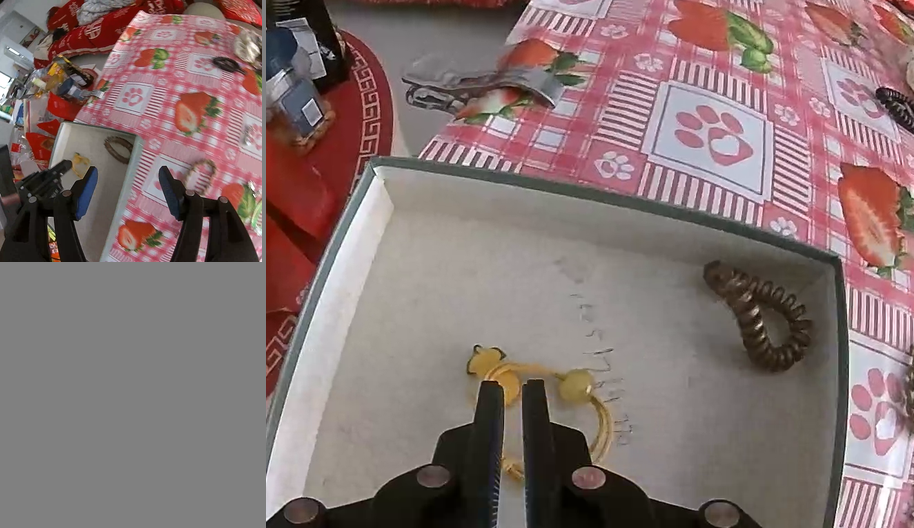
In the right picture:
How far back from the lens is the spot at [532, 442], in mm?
About 89 millimeters from the camera.
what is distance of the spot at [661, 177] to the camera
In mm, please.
Estimated at 216 millimeters.
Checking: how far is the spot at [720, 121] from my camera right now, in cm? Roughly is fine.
That's 24 centimeters.
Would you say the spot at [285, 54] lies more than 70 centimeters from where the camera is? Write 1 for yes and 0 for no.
0
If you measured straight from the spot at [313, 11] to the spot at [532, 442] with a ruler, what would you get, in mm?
That's roughly 537 millimeters.
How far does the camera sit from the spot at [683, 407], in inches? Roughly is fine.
It's 6 inches away.
